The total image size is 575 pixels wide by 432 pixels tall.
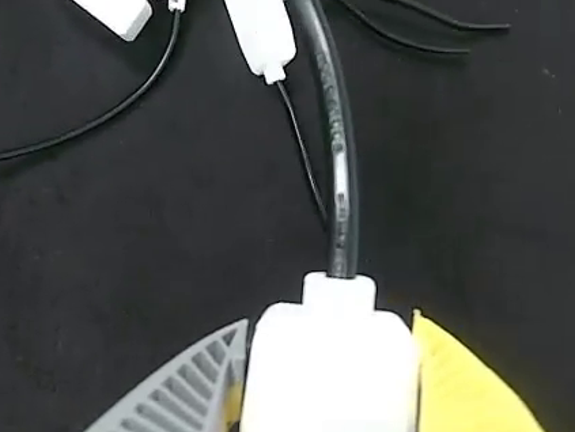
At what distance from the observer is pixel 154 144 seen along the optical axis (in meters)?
0.319

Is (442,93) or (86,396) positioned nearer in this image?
(86,396)

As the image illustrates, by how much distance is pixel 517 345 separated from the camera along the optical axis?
38.2 centimetres

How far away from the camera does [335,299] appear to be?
120 mm

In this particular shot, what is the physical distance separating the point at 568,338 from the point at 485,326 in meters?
0.066

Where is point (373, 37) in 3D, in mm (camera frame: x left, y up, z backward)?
(-51, 106, -370)

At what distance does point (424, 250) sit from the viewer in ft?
1.202

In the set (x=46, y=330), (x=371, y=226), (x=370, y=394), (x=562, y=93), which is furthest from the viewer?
(x=562, y=93)

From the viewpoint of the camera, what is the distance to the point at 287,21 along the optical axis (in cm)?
33.0

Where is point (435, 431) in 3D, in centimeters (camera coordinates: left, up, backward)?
(-2.3, -3.4, -9.6)

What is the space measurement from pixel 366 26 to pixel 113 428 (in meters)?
0.322

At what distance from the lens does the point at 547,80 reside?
415 millimetres

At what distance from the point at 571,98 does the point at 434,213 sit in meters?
0.140

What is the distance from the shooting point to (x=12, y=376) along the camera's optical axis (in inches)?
11.24

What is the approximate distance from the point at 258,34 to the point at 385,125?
9.2 cm

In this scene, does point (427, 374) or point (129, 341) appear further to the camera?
point (129, 341)

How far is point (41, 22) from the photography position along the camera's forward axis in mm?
307
